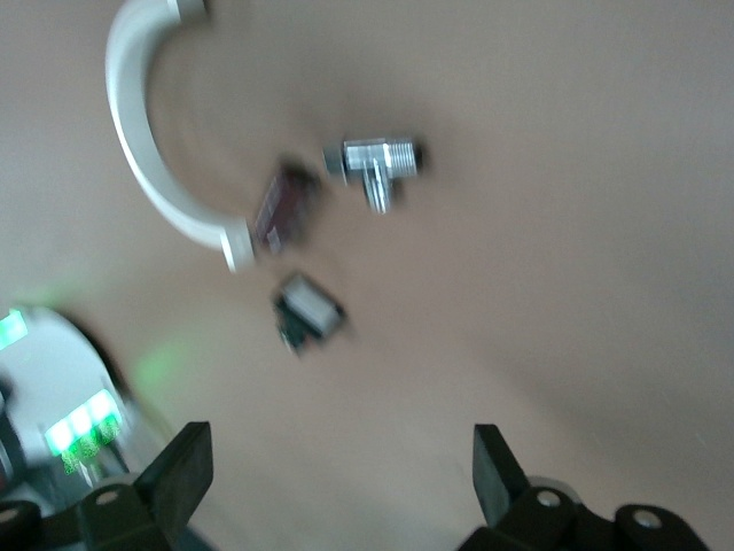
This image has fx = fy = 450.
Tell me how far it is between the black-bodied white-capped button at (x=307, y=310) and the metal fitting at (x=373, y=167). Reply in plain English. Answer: Between the black-bodied white-capped button at (x=307, y=310) and the metal fitting at (x=373, y=167), the distance is 123 millimetres.
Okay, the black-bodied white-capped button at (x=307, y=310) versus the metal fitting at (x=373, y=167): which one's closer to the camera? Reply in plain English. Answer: Comparing the black-bodied white-capped button at (x=307, y=310) with the metal fitting at (x=373, y=167), the nearer to the camera is the metal fitting.
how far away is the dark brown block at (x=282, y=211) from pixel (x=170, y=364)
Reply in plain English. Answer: The estimated distance from the dark brown block at (x=282, y=211) to pixel (x=170, y=364) is 287 millimetres.
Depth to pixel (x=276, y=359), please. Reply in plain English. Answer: The distance between the camera and pixel (x=276, y=359) comes out to 411 millimetres.
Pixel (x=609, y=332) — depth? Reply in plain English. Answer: From the lens, pixel (x=609, y=332) is about 270 millimetres away.
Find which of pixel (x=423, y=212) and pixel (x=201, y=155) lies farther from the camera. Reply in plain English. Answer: Between pixel (x=423, y=212) and pixel (x=201, y=155), the one lying at greater depth is pixel (x=201, y=155).
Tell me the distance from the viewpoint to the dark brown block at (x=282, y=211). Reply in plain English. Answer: Measured from the camera, the dark brown block at (x=282, y=211) is 301 millimetres away.
